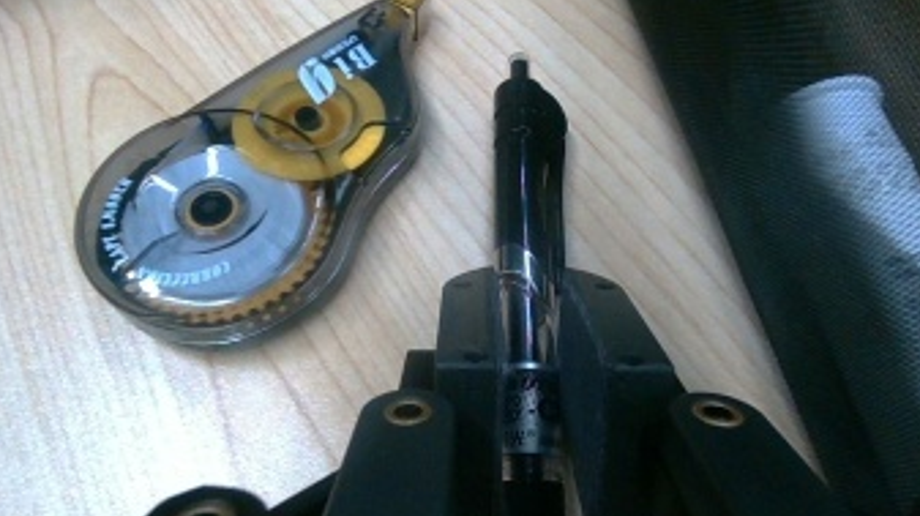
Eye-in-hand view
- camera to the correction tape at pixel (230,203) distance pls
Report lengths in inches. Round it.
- Approx. 4 in.
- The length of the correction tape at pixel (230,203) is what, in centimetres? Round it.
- Approx. 7 cm.
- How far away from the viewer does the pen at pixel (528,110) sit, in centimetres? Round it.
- Approx. 11 cm.
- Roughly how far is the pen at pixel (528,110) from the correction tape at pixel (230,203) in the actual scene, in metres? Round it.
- Approx. 0.06 m.
